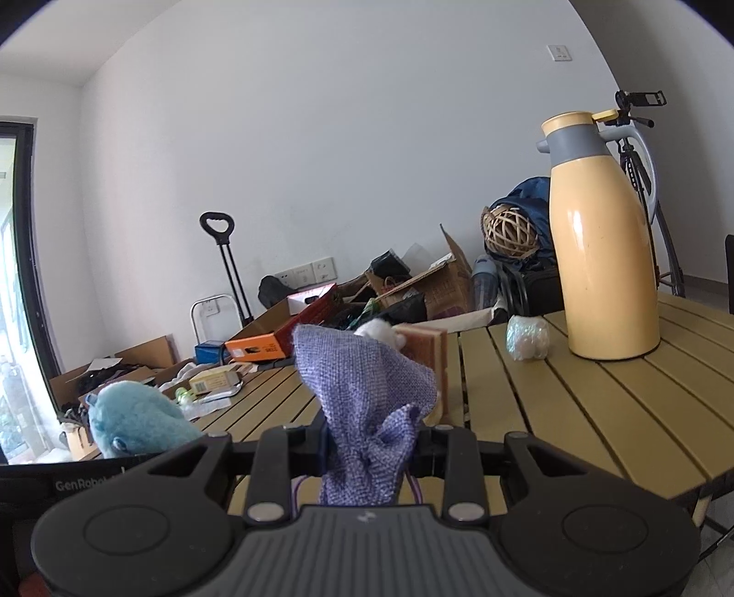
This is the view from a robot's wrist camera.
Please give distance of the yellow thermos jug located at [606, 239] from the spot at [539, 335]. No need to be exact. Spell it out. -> sixteen centimetres
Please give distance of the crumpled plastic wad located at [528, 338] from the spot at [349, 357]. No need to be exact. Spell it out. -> thirty-seven centimetres
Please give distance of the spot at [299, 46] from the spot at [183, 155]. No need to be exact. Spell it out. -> seventy-six centimetres
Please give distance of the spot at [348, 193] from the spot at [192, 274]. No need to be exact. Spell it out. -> eighty-four centimetres
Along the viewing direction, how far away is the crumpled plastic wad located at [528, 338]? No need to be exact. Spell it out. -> forty-two centimetres
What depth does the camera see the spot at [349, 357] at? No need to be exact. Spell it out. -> twelve centimetres
